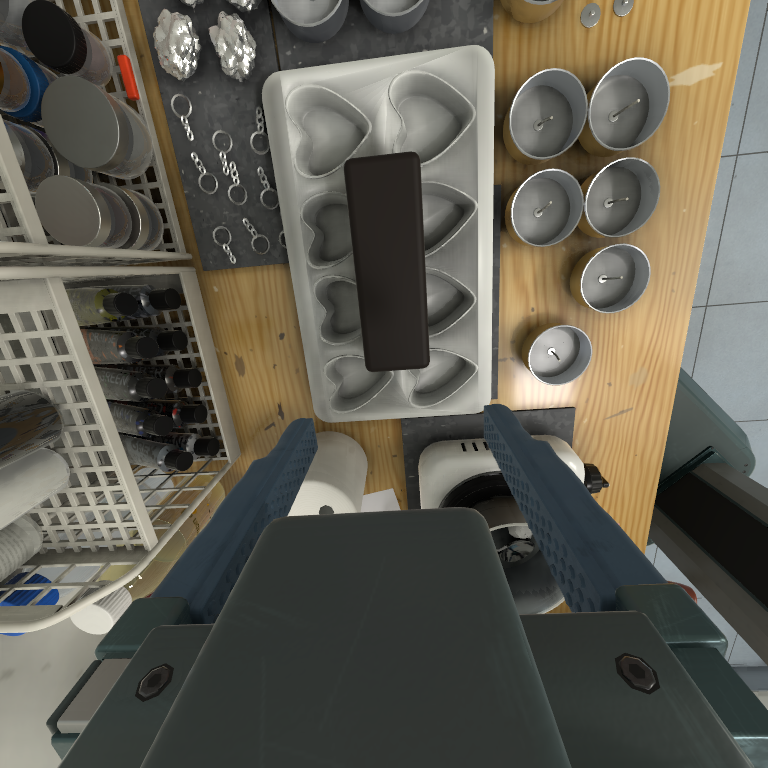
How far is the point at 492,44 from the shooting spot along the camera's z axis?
26.3 centimetres

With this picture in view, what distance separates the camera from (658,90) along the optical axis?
258 mm

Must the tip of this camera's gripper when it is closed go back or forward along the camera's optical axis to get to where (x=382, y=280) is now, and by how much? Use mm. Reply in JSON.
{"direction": "forward", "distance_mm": 83}

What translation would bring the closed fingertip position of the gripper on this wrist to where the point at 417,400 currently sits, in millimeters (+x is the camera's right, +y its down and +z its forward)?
(26, -5, 174)

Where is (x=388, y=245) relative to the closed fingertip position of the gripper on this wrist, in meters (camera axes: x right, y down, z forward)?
(-0.004, -0.118, 0.075)

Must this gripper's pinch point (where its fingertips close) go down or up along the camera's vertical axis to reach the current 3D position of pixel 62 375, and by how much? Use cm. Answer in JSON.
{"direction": "up", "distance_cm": 2.6}

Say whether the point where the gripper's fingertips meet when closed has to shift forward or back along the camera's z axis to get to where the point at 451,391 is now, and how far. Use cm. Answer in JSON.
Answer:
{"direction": "forward", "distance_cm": 16.3}

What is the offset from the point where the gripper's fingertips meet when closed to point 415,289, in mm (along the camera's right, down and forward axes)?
(16, -90, 84)

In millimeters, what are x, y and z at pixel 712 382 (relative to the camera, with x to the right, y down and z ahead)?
(1048, -5, 1101)

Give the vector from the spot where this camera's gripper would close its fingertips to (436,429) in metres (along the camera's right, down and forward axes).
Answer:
(0.049, 0.028, 0.201)

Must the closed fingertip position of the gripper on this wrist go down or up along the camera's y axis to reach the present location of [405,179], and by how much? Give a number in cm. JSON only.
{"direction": "up", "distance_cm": 15.6}

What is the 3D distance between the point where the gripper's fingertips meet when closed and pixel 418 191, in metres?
0.16

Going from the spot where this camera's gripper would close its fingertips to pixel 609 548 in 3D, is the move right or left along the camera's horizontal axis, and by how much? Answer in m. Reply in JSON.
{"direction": "right", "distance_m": 0.043}

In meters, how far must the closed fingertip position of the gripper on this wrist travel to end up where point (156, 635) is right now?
0.12

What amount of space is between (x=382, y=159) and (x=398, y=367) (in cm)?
14.2

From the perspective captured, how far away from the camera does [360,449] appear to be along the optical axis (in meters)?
0.38

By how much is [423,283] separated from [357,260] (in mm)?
50

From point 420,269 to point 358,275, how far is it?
1.77 inches

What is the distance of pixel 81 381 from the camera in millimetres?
214

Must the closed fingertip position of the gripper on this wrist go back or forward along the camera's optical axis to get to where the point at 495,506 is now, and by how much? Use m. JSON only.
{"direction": "forward", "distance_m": 0.129}
